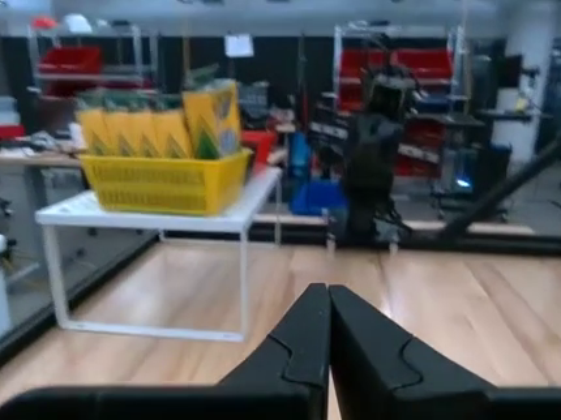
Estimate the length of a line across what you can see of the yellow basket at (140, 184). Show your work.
Actual span ~ 5.4 cm
Opposite edges: (166, 159), (168, 211)
Apparent span = sqrt((168 - 166)**2 + (211 - 159)**2) = 52 px
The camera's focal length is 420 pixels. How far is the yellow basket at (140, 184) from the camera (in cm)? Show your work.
Distance = focal length * actual span / apparent span = 420 * 5.4 / 52 = 43.6 cm
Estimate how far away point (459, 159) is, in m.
3.49
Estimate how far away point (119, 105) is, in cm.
41.9
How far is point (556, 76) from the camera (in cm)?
352.4
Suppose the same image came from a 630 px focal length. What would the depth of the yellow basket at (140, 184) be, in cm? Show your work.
Distance = focal length * actual span / apparent span = 630 * 5.4 / 52 = 65.4 cm
